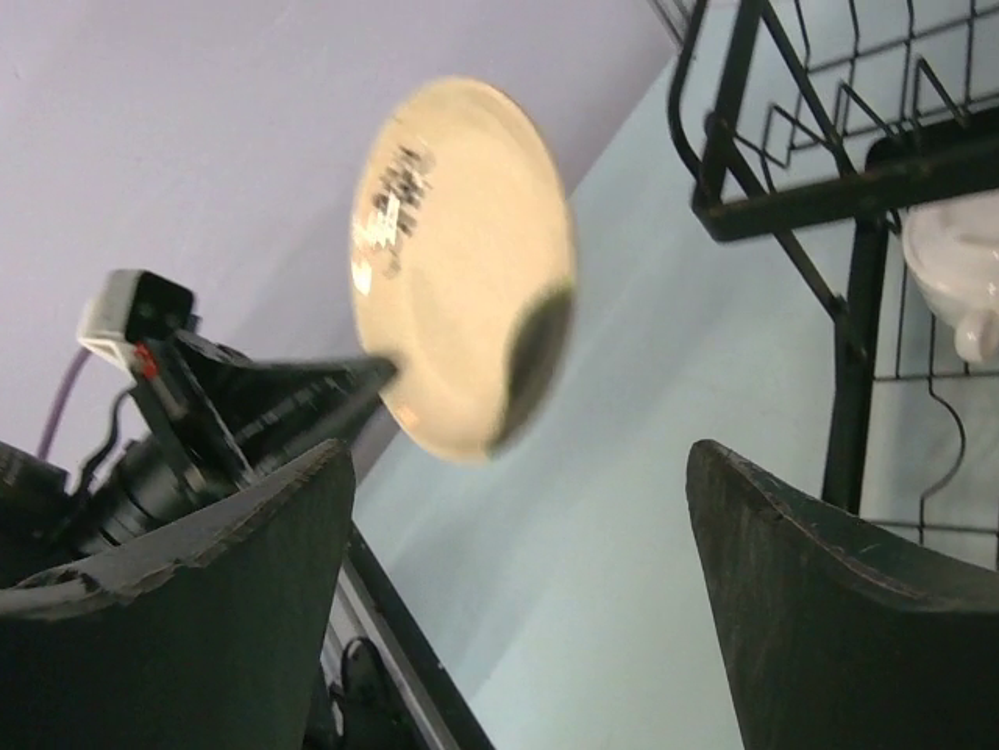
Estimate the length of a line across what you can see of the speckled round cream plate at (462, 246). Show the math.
True size ≈ 14.6 cm
Edges: (463, 78), (463, 460)
Apparent size = 460 − 78 = 382 px
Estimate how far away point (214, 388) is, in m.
0.325
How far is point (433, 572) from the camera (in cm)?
61.1
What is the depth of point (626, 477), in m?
0.521
